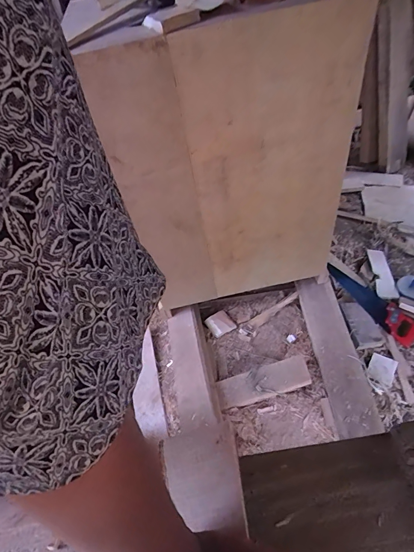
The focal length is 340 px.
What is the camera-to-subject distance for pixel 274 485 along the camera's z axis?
378mm

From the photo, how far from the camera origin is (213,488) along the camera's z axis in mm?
361

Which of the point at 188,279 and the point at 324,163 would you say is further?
the point at 188,279

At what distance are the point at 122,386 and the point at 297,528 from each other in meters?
0.291

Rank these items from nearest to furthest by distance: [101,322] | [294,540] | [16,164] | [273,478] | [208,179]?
[16,164] → [101,322] → [294,540] → [273,478] → [208,179]

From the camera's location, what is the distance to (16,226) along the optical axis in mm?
123

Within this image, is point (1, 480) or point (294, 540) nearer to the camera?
point (1, 480)

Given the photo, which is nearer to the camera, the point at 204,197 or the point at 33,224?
the point at 33,224

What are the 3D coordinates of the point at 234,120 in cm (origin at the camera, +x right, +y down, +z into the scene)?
(6.9, -39.6, 87.5)

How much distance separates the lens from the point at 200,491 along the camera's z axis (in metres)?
0.360

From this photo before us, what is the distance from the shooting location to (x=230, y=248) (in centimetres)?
109.5

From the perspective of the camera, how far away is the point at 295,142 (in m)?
0.849

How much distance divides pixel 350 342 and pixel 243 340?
394mm

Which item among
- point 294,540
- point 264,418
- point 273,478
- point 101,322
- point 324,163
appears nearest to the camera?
point 101,322

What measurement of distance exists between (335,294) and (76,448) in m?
1.395

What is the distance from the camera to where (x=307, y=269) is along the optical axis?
51.94 inches

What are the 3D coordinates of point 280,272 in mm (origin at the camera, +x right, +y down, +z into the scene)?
(261, -13, 1226)

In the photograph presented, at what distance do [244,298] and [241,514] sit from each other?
1.160m

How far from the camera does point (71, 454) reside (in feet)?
0.531

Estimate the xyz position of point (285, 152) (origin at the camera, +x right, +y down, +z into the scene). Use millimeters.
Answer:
(199, -314, 879)

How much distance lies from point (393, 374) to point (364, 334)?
0.547 feet

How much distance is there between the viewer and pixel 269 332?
1355mm

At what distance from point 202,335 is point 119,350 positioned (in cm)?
116.5
